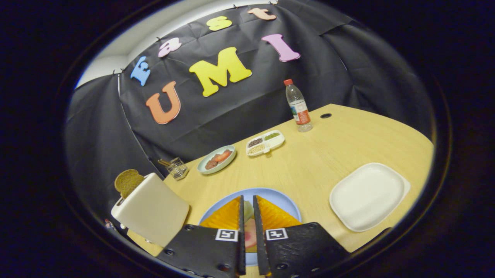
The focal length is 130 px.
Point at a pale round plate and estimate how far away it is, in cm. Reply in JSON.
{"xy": [221, 150], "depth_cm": 65.7}
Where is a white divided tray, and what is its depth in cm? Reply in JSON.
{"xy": [272, 143], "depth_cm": 48.3}
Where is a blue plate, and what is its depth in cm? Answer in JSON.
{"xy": [280, 200], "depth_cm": 20.1}
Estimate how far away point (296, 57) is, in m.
0.63
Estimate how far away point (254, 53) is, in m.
0.64
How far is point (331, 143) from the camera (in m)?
0.32
